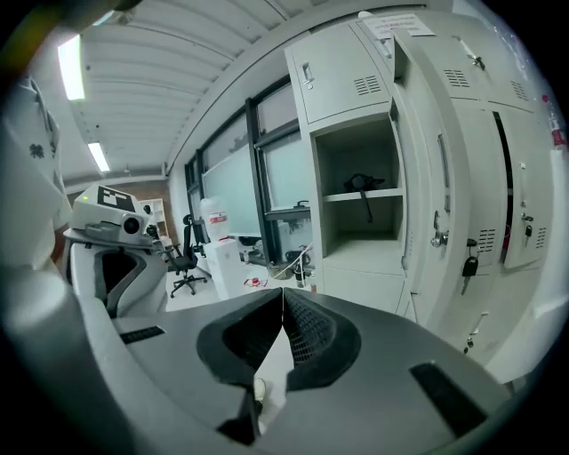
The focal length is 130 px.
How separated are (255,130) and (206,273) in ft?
9.51

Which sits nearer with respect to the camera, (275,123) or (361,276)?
(361,276)

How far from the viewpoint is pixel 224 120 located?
181.2 cm

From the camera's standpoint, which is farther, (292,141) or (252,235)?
(252,235)

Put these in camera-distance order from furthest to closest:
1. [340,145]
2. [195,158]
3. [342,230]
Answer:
1. [195,158]
2. [342,230]
3. [340,145]

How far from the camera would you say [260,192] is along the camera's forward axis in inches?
61.45

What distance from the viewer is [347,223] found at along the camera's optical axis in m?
0.75

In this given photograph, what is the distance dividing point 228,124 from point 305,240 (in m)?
2.23

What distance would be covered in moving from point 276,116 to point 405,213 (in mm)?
1660

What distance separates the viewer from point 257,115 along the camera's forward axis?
1.47 m

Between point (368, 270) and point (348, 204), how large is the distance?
452mm

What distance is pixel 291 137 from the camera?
4.127ft

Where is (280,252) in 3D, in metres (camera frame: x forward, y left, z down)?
(1.767, 0.063, 0.360)

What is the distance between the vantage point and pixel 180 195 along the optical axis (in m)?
3.16

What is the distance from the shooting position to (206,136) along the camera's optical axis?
2159 millimetres

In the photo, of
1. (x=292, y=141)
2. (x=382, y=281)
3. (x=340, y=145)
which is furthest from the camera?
(x=292, y=141)

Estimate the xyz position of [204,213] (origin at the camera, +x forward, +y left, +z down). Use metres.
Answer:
(1.337, 0.875, -0.132)

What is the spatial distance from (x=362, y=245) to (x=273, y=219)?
1.14 metres

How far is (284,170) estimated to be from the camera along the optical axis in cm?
141.5

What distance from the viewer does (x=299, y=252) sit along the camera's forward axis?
158.1 cm

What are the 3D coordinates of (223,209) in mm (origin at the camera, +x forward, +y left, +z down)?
(1448, 702, -189)

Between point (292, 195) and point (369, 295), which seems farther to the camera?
point (292, 195)

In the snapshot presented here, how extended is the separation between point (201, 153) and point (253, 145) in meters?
1.98
